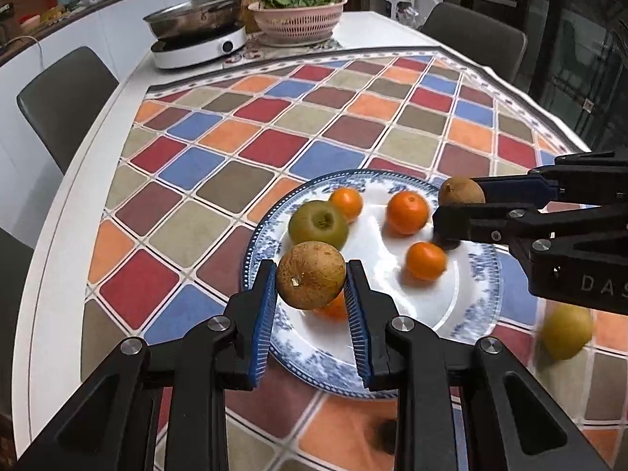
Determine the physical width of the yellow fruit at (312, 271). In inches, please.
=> 1.0
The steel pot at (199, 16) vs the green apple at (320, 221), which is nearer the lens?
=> green apple
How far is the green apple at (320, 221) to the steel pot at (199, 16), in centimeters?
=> 56.0
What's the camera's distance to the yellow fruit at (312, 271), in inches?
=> 4.0
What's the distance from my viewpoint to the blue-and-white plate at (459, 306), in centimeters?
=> 20.0
